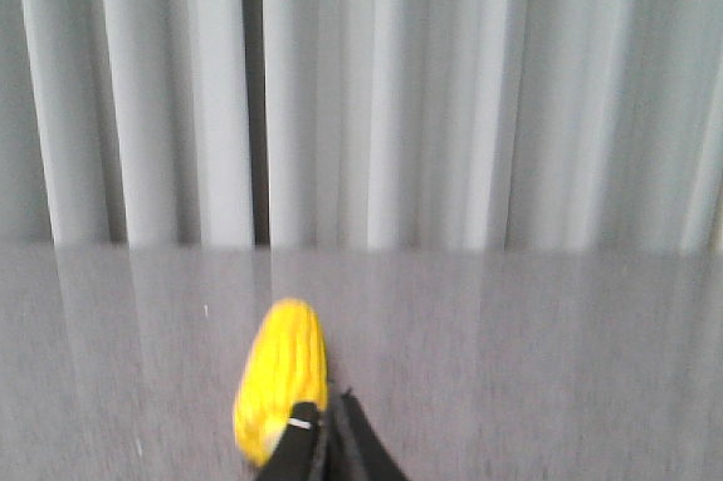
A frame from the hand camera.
The gap from the gripper tips to the corn at (286,369) is around 22 cm.
